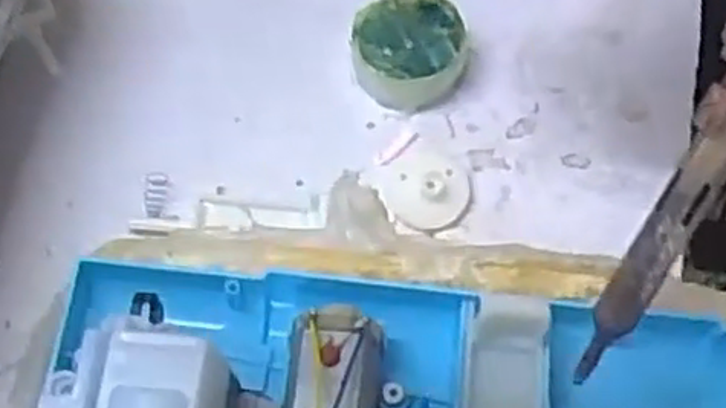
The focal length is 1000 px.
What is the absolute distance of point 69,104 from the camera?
0.979 feet

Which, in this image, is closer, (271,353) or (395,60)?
(271,353)

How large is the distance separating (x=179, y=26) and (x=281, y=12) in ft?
0.106

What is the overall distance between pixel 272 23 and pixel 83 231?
0.089 metres

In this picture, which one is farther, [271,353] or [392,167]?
[392,167]

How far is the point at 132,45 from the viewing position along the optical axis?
310 mm

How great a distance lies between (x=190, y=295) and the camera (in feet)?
0.749

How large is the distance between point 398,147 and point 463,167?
0.066ft

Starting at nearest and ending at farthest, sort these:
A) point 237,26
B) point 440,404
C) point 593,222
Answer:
point 440,404, point 593,222, point 237,26

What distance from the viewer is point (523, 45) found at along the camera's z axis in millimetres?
311

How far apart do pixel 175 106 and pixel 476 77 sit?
0.091m

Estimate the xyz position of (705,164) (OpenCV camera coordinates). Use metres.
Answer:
(0.062, -0.007, 0.184)

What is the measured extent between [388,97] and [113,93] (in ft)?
0.273

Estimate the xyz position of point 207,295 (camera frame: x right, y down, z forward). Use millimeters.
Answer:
(-36, 21, 228)

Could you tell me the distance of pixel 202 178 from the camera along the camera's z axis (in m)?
0.288

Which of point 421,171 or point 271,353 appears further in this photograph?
point 421,171

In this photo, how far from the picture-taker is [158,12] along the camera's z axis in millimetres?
316

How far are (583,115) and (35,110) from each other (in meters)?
0.162

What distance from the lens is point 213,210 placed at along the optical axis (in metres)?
0.278

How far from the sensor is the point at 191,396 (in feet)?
0.605

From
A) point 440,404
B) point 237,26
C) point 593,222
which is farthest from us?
point 237,26

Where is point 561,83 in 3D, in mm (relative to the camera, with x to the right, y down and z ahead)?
(60, -36, 306)

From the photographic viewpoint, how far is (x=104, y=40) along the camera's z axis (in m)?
0.311
